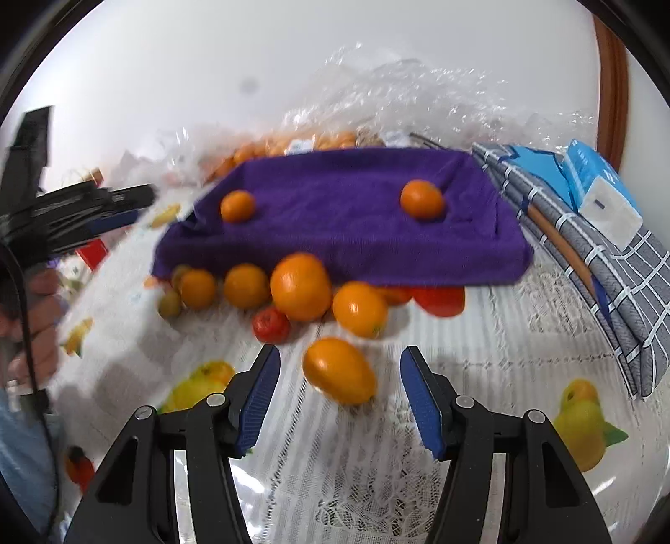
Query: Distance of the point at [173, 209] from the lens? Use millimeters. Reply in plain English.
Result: The depth is 359 mm.
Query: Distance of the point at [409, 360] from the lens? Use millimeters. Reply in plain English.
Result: The depth is 100 mm.
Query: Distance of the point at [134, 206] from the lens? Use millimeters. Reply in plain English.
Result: The depth is 146 mm.
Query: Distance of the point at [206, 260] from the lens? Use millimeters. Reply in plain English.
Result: The depth is 208 mm.
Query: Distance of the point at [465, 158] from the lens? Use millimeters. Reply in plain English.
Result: The depth is 265 mm.
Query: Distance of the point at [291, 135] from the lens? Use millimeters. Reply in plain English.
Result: The depth is 404 mm.
